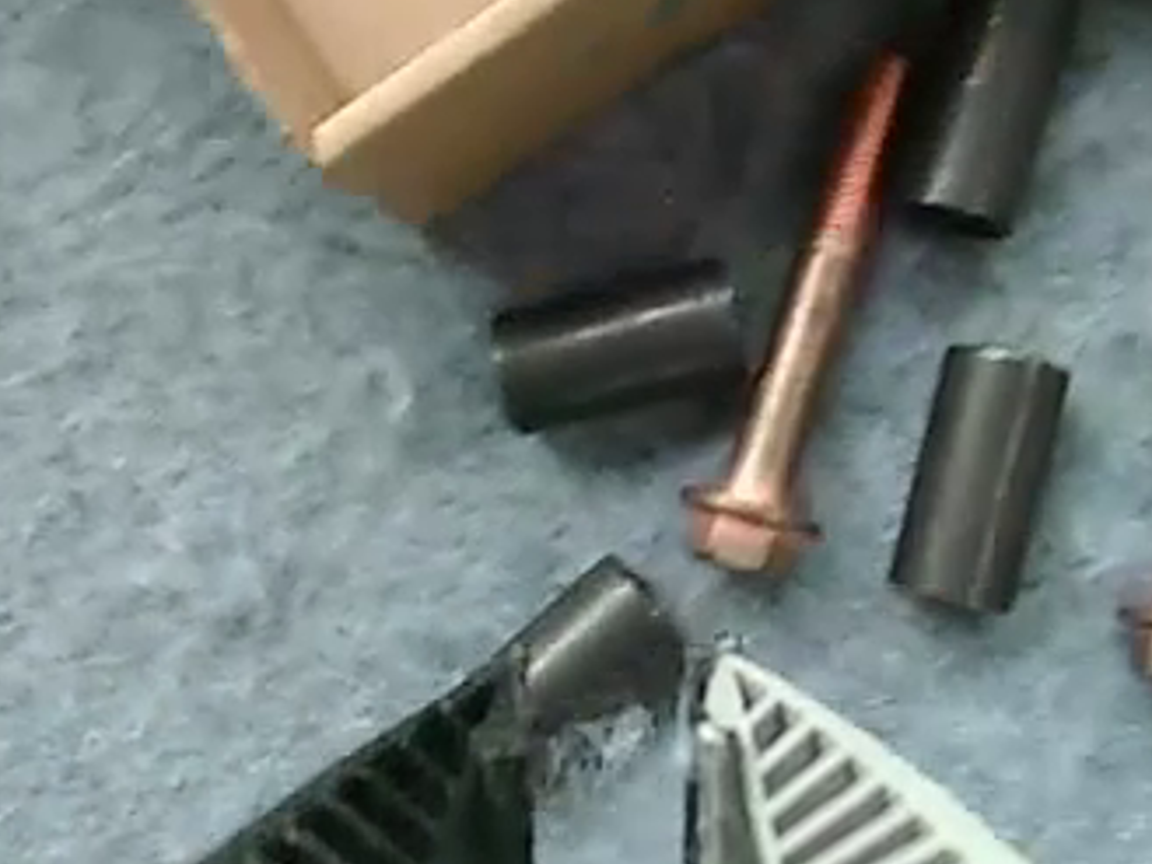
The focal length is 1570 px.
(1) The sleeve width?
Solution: Looks like 1.8 cm.
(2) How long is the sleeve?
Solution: Estimated 3.4 cm.
